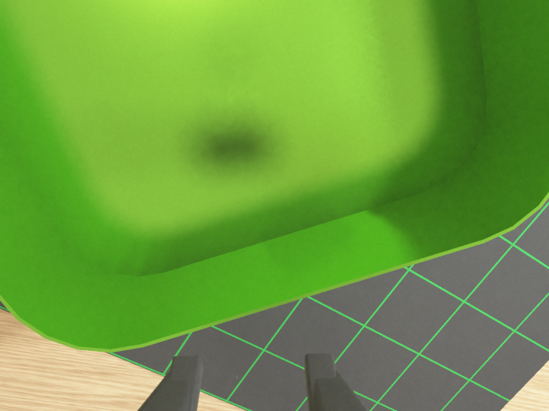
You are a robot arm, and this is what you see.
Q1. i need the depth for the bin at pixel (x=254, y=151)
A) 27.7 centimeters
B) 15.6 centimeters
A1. A)

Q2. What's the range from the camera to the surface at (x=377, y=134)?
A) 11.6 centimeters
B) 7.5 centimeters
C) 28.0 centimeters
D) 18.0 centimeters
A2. C)

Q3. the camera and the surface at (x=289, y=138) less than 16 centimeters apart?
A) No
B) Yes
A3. A)

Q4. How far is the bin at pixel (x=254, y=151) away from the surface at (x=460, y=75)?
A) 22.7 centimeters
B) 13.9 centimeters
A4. B)

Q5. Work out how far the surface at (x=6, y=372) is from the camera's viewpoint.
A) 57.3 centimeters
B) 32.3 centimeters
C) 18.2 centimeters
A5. B)

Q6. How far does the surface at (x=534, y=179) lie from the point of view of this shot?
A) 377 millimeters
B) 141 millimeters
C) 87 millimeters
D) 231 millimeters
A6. D)

